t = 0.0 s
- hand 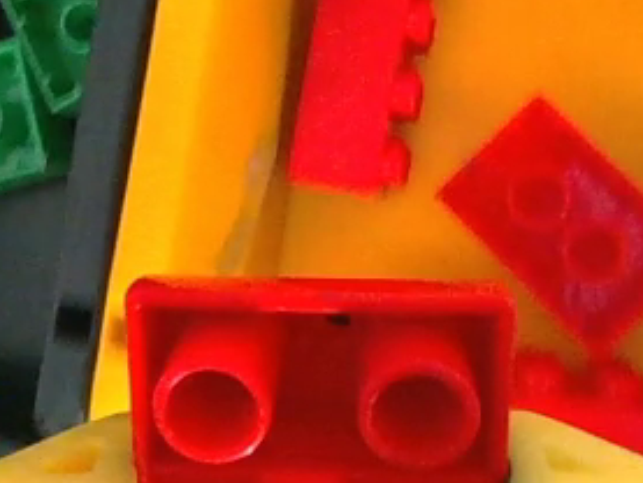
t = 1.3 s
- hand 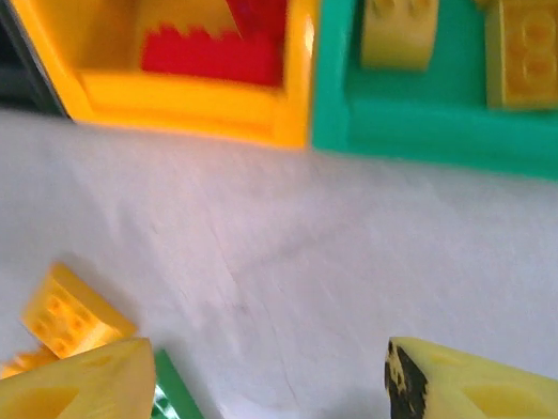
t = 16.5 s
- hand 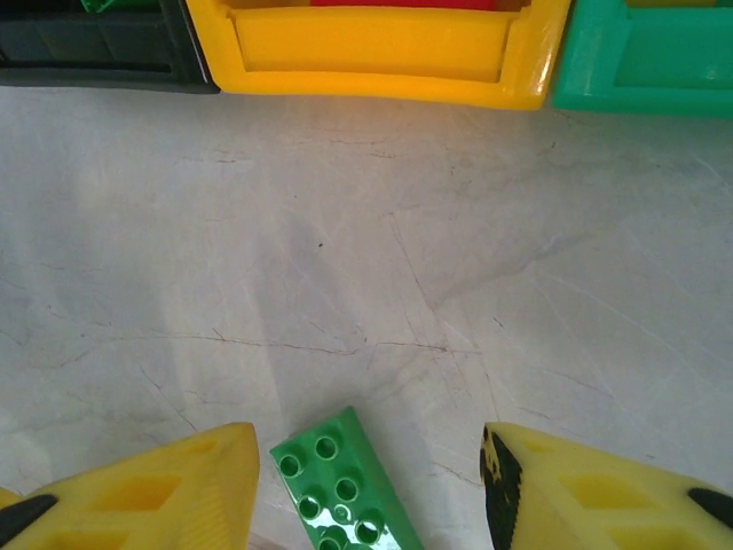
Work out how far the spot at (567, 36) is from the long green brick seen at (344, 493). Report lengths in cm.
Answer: approximately 16.3cm
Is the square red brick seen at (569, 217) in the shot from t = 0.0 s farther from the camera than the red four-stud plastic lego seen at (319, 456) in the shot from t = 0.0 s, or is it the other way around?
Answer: the square red brick
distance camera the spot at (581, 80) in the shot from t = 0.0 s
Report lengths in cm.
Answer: approximately 21.2cm
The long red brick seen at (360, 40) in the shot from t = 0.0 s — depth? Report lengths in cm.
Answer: approximately 19.1cm
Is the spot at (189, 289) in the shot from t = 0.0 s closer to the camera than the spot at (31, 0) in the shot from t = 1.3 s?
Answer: yes
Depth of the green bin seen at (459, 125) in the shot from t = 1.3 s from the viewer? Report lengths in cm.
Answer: approximately 16.7cm
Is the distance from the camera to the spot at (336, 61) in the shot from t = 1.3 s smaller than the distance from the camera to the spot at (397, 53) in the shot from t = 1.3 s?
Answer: yes
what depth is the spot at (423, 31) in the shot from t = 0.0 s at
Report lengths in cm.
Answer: approximately 19.7cm
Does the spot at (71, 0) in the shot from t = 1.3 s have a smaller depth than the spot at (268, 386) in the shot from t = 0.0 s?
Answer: no
